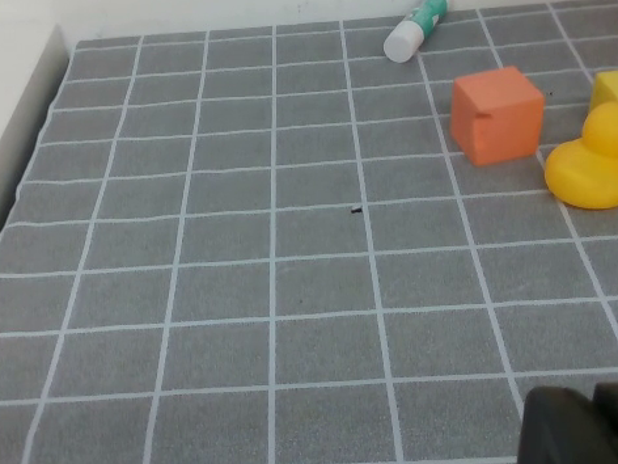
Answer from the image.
Of the white-and-green tube at pixel <418, 24> and the orange cube at pixel <496, 117>, the one nearer the lens is the orange cube.
The photo places point <59, 139> at a depth of 21 in.
The yellow duck at pixel <597, 157> sits 17 in from the camera.
Of point <314, 133> and point <368, 446>, the one in front from the camera's view is point <368, 446>.
The camera is separated from point <313, 354> by 14 in.
Point <245, 257> appears at a camera distance of 16 in.
From the viewpoint of this photo, point <185, 351> is 15 in away.
